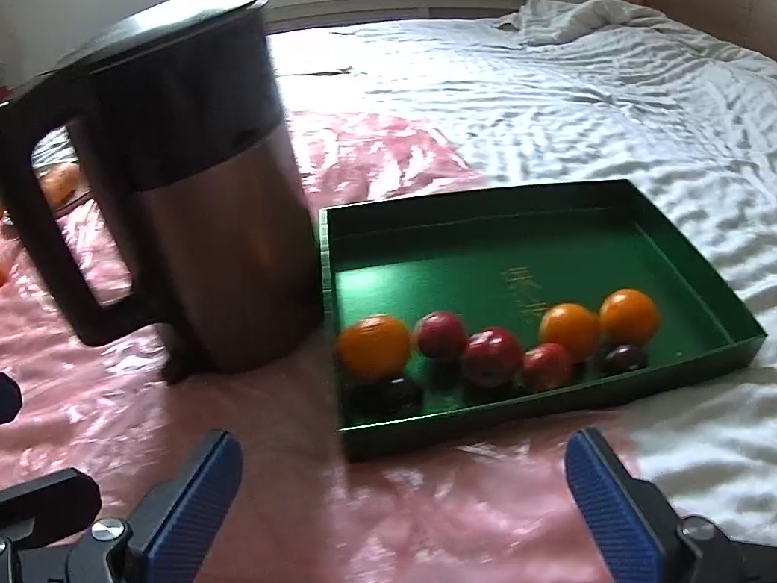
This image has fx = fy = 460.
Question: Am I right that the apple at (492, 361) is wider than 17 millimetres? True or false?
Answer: true

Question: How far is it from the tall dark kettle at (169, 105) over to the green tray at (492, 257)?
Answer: 271 millimetres

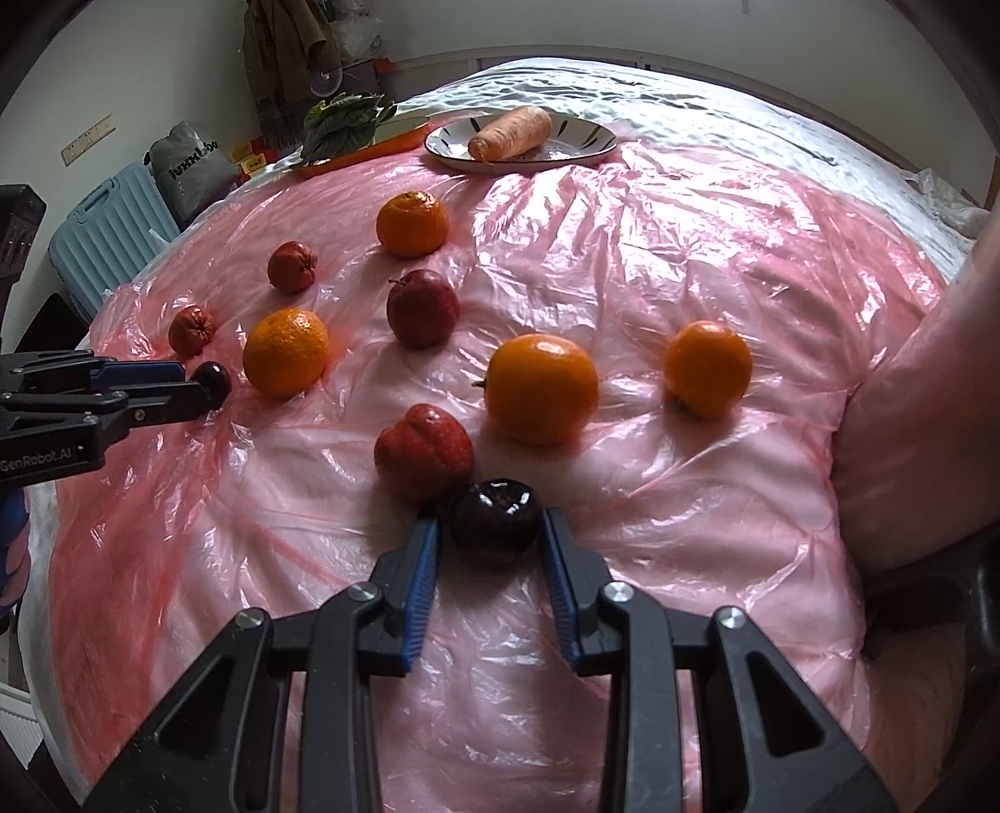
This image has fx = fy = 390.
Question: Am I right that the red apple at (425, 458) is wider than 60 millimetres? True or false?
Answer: false

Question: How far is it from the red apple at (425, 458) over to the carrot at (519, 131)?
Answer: 307 millimetres

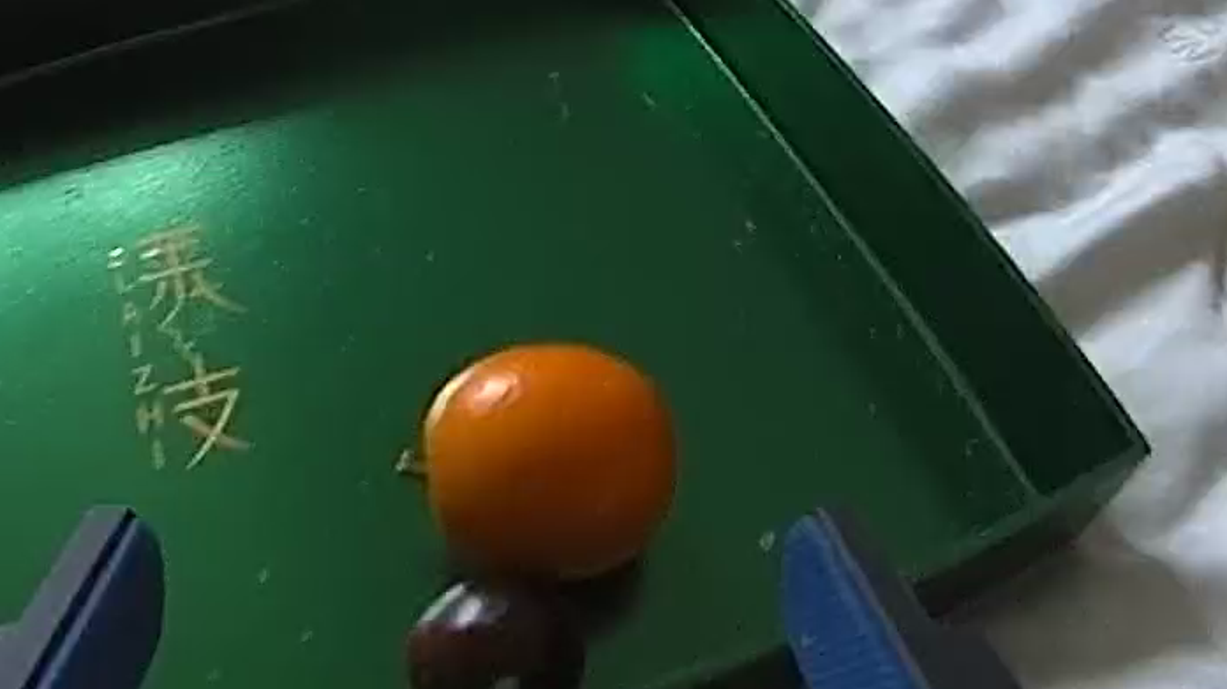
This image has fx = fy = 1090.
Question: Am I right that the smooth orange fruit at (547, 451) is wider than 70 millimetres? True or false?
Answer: false

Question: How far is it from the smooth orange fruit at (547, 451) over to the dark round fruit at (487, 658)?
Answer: 34 millimetres

